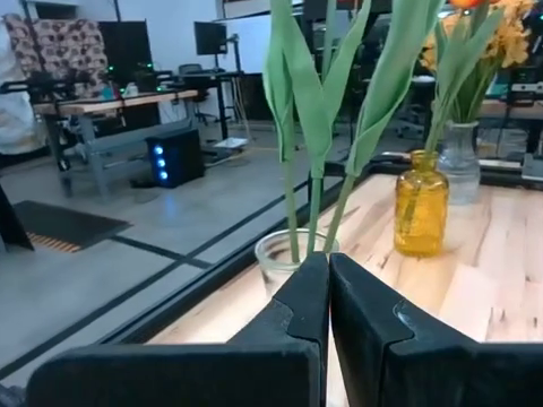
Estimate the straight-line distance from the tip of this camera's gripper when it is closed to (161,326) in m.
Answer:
0.30

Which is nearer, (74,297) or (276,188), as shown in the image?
(74,297)

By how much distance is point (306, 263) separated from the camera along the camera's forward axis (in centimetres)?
9.6

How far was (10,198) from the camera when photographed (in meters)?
3.69

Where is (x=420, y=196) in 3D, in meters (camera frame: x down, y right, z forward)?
(-0.009, 0.178, 0.428)

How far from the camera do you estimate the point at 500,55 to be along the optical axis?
479 millimetres

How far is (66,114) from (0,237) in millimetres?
1140

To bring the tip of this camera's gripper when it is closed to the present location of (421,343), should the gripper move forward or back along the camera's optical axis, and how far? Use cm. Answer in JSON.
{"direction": "back", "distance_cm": 5.2}

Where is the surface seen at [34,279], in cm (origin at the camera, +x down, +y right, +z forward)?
(45.0, -139.0, 222.0)

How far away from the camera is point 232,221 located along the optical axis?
280.1 cm

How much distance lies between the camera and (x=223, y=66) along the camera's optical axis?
452.4 cm

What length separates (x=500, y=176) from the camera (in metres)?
0.66

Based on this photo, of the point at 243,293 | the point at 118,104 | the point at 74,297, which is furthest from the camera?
the point at 118,104

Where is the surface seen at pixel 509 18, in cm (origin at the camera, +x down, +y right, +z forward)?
(-24.1, 31.0, 45.6)

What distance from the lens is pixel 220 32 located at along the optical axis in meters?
4.12

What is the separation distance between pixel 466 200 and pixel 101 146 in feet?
10.66

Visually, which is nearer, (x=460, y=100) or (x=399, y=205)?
(x=399, y=205)

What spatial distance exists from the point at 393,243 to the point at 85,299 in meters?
1.93

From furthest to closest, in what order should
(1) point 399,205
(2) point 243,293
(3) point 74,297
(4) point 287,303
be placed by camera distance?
(3) point 74,297 → (1) point 399,205 → (2) point 243,293 → (4) point 287,303

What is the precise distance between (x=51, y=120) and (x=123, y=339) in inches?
144.17

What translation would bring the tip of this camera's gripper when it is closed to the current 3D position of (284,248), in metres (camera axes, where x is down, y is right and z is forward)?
(0.006, -0.009, 0.105)

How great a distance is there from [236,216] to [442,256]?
2.46 m

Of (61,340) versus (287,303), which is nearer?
(287,303)

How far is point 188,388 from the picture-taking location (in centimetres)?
3.7

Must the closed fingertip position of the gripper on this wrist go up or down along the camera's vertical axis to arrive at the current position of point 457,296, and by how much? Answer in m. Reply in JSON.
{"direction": "down", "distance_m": 0.078}

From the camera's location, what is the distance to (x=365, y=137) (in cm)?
16.2

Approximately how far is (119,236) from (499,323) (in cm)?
269.9
